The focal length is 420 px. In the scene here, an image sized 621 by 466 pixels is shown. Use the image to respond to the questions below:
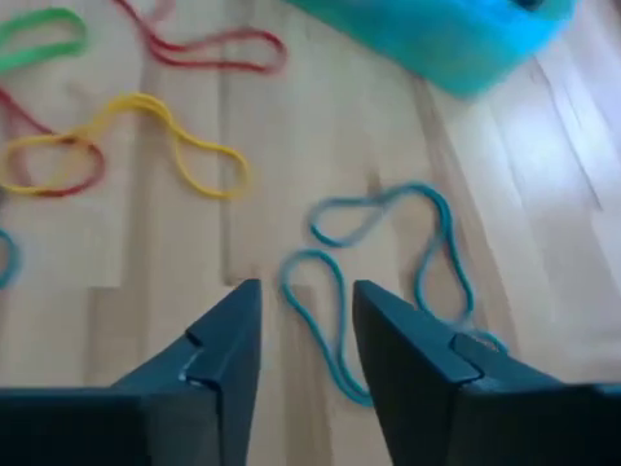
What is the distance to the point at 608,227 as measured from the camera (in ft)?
0.871

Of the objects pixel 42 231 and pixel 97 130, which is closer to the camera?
pixel 42 231

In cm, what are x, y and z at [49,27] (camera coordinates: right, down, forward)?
(-14.4, -11.3, 21.9)

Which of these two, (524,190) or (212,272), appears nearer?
(212,272)

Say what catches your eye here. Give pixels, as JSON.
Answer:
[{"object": "teal band", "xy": [421, 281]}]

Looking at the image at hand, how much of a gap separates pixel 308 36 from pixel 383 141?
86mm

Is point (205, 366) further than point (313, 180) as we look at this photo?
No

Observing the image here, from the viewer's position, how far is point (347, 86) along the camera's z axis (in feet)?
0.848

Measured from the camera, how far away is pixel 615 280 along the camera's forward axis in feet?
0.818

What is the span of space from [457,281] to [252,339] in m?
0.165

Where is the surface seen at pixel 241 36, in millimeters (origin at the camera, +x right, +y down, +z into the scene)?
(-42, -119, 253)

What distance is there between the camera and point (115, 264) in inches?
7.03

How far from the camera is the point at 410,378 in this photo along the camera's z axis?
0.076m

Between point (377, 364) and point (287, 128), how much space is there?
168 mm

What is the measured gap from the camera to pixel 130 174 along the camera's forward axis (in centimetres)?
19.7

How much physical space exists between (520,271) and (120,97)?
0.761 feet

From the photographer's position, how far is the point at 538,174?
26.9cm

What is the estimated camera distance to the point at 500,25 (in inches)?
8.97
